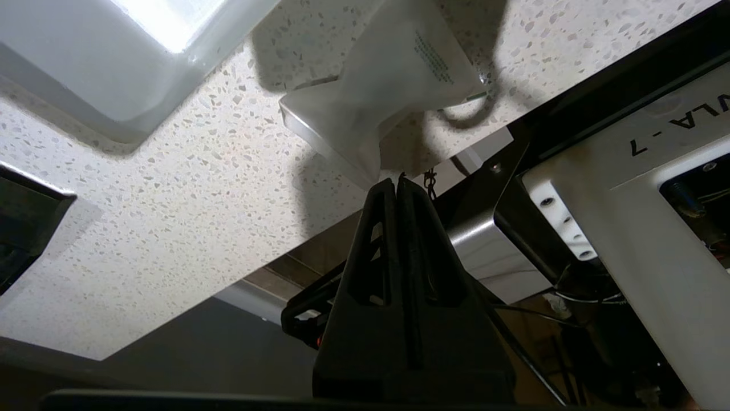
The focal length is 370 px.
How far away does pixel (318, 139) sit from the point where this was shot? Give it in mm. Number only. 183
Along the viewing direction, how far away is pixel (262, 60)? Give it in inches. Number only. 7.2
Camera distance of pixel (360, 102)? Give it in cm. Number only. 17.5
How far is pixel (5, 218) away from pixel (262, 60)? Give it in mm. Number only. 177
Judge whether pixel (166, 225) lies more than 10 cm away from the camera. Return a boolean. true
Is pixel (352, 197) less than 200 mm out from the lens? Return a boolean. false
